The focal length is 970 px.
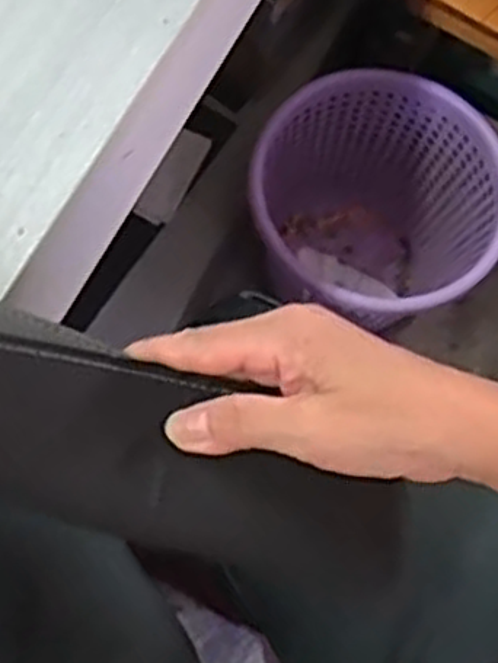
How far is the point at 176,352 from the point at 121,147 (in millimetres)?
176

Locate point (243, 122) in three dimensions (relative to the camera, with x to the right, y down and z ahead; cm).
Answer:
(-0.5, -24.1, 109.6)

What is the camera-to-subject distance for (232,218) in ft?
3.559

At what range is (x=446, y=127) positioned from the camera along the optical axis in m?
1.063

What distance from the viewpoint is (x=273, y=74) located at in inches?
41.91

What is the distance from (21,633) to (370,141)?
0.815 metres

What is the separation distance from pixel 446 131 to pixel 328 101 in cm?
13.5

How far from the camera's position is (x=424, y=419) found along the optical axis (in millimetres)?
385

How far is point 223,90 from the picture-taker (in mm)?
1096

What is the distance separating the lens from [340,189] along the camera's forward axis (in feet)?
4.115

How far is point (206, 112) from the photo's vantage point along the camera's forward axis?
1079 mm

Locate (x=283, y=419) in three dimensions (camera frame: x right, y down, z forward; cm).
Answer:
(1.3, 3.4, 39.1)

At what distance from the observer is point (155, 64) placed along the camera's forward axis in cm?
52.1

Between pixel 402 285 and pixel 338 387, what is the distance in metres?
0.903

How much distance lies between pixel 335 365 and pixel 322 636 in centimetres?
24.6

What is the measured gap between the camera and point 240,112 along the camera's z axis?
1.103 m

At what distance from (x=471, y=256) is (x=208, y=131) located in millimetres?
316

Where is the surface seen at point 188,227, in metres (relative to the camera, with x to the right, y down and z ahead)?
(-0.067, -0.116, 1.062)
